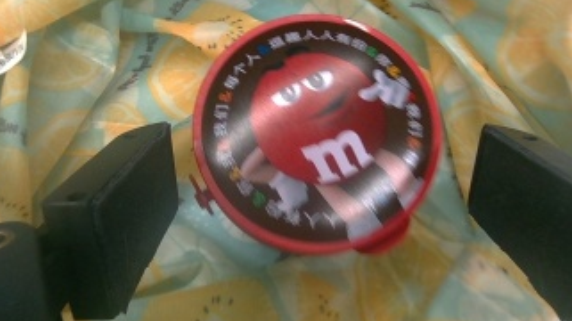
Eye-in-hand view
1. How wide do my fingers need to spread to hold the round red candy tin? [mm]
57
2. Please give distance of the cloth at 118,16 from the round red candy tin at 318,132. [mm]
123
